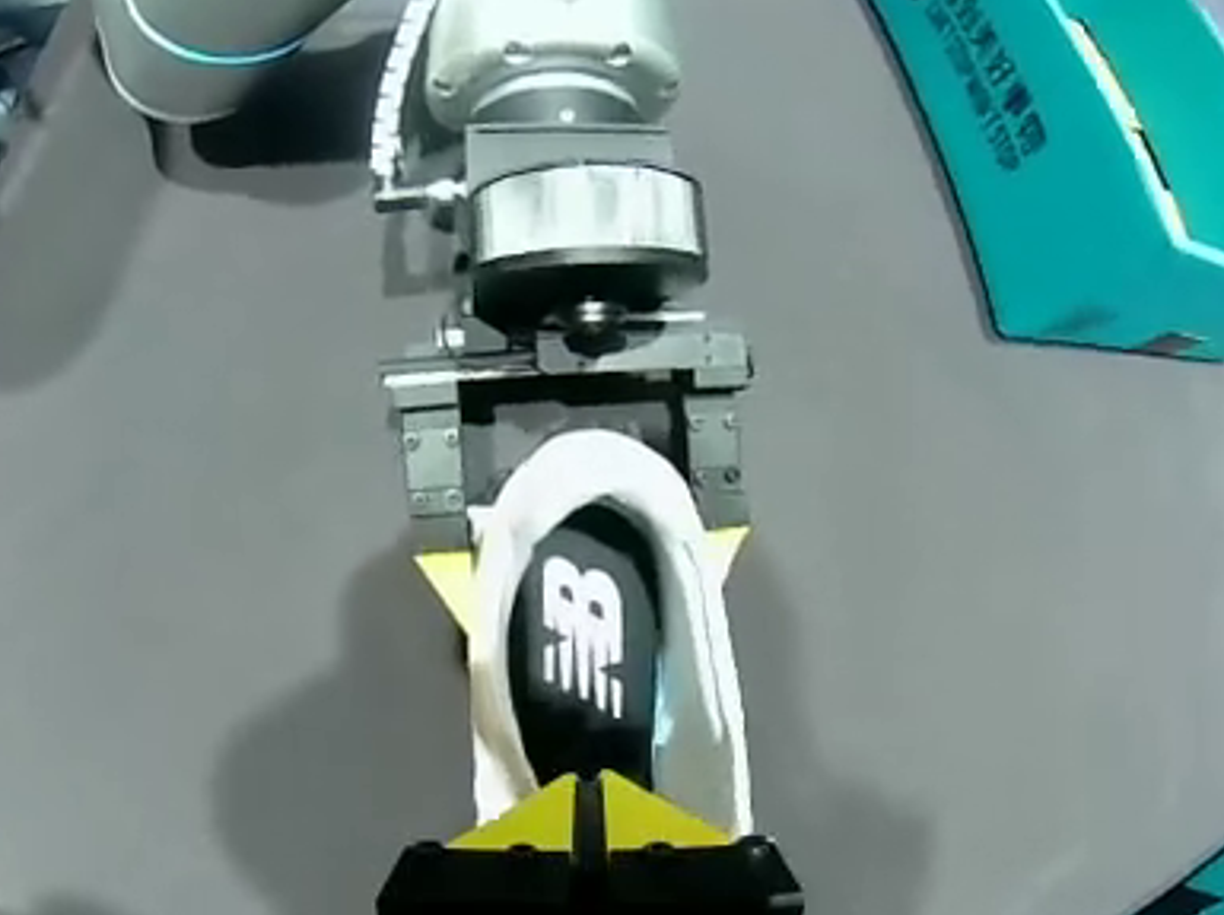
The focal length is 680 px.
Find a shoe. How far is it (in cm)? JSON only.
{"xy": [599, 630], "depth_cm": 24.5}
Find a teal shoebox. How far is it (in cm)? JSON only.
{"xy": [1107, 214], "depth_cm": 22.1}
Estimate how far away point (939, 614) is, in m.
0.304
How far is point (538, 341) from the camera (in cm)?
21.7
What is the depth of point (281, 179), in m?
0.290
